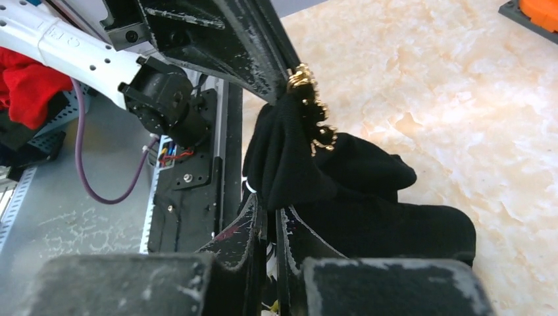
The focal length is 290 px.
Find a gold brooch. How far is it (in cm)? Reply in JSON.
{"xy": [322, 135], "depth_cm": 10.9}
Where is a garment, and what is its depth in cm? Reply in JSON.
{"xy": [31, 81], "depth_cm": 50.6}
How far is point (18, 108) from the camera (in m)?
0.506
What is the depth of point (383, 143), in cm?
37.4
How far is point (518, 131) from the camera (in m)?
0.322
